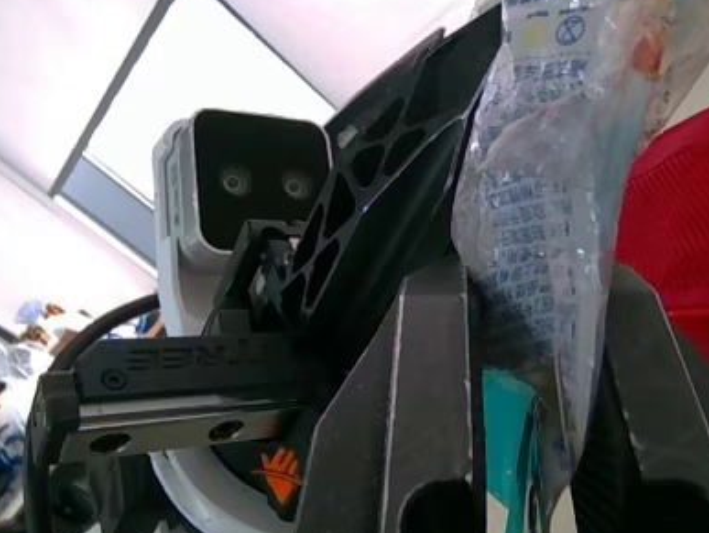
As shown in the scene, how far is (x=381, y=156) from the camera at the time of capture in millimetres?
120

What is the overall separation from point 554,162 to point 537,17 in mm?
19

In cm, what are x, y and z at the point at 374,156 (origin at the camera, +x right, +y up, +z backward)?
(0.4, 1.9, -12.3)

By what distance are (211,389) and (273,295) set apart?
2.8cm

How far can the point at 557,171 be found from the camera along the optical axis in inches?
2.85

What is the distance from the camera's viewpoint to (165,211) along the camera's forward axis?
204 millimetres

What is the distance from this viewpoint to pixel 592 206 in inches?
2.75

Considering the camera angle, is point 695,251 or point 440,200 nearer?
point 440,200

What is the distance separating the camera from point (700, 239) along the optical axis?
0.319 meters

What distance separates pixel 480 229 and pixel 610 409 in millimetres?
26

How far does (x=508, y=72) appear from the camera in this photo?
0.081 metres

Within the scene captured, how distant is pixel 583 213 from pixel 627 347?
1.4 cm

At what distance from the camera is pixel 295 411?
0.141m

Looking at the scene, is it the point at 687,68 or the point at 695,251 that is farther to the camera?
the point at 695,251

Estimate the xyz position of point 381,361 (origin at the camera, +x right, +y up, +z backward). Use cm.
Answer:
(0.3, -0.9, -7.2)

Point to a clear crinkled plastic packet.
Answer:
[576,74]

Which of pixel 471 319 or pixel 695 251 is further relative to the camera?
pixel 695 251

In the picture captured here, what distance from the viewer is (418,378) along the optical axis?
0.220ft
